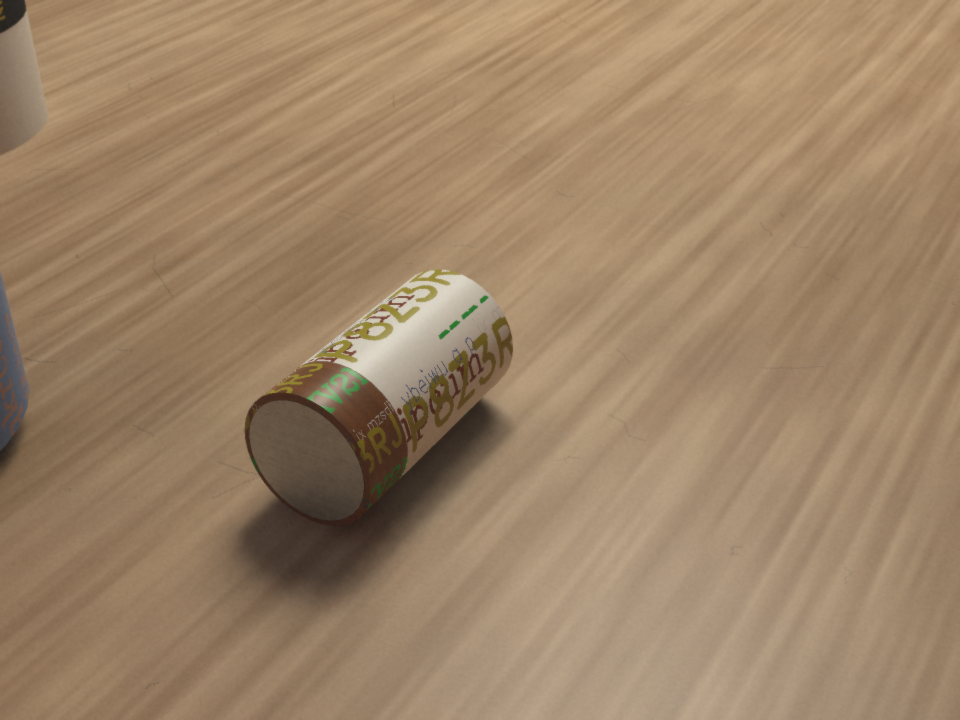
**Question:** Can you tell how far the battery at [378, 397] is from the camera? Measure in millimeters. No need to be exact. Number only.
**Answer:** 274

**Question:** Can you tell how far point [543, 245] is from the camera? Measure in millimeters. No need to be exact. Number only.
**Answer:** 393

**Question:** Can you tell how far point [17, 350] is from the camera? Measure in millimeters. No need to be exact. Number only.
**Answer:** 311

